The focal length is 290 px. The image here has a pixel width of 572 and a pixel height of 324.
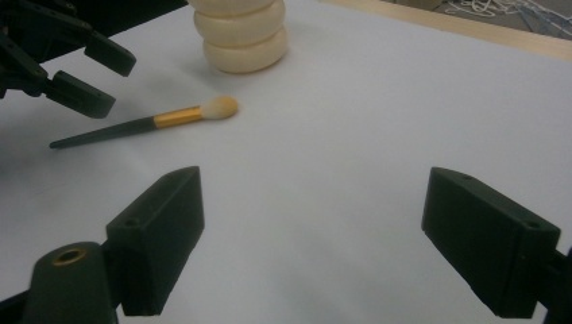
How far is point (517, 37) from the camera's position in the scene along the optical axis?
371mm

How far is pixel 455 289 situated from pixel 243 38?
28.3 centimetres

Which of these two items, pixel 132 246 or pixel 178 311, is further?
pixel 178 311

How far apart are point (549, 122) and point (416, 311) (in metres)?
0.203

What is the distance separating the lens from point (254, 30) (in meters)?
0.303

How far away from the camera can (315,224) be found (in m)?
0.200

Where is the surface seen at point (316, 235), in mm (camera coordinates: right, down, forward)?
(20, 49, 195)

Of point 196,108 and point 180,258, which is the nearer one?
point 180,258

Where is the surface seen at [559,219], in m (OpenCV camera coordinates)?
(0.172, 0.036, 0.183)

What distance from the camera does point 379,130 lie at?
255mm

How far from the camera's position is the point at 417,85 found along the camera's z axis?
0.292 meters

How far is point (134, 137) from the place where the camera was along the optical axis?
285 millimetres

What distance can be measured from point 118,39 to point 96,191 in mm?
307

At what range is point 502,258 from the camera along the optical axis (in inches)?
2.72

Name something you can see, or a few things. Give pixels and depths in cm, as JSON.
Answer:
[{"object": "brush", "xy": [151, 122], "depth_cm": 28.3}]

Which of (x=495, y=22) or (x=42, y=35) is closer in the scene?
(x=42, y=35)

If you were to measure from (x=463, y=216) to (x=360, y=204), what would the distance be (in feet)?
0.416

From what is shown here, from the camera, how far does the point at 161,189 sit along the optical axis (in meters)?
0.081
